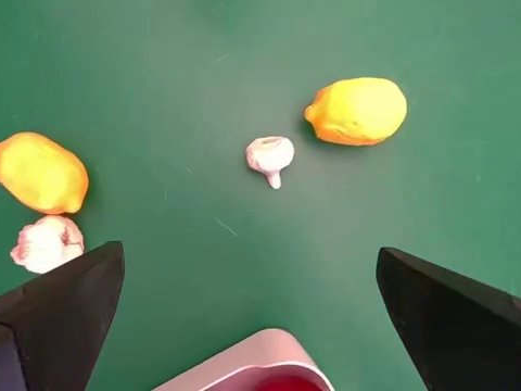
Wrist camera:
Prompt: If the image were rotated 180 degrees, which side would the lemon be on, right or left?
Response: left

Prompt: Which side edge of the frame is the lemon farthest from: right or left?
Response: left

